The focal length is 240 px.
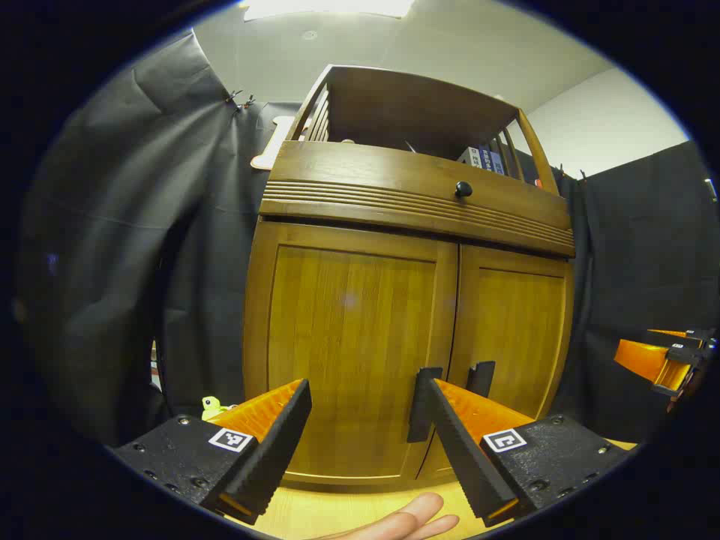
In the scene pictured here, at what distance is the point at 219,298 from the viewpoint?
1.787 ft

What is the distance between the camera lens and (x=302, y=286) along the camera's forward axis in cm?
26.5

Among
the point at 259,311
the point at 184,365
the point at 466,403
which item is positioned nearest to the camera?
the point at 466,403

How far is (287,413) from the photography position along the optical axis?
0.313 feet

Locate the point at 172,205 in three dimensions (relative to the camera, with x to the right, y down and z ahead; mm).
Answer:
(-455, -177, 427)

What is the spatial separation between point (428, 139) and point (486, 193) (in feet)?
1.574

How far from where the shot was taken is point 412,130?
615 millimetres

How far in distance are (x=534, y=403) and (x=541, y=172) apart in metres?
0.537

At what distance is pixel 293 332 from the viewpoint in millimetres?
257

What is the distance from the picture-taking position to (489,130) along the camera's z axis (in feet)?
1.735

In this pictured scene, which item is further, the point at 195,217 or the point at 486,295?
the point at 195,217

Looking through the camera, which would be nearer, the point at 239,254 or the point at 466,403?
the point at 466,403

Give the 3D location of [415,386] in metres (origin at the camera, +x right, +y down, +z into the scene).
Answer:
(0.066, 0.163, 0.257)

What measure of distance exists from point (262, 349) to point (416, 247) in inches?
9.01

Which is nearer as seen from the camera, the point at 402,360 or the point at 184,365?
the point at 402,360

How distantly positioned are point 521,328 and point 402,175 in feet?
0.998

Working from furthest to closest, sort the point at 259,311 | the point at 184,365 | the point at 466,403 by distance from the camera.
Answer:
the point at 184,365 > the point at 259,311 > the point at 466,403

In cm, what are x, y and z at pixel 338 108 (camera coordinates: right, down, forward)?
(-7.0, -53.9, 55.3)

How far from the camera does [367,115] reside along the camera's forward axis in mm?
574

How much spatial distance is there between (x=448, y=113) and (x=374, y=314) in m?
0.655

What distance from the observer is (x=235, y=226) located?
1.900 ft

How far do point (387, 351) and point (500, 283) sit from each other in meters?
0.188

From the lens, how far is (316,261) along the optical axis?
0.270 meters
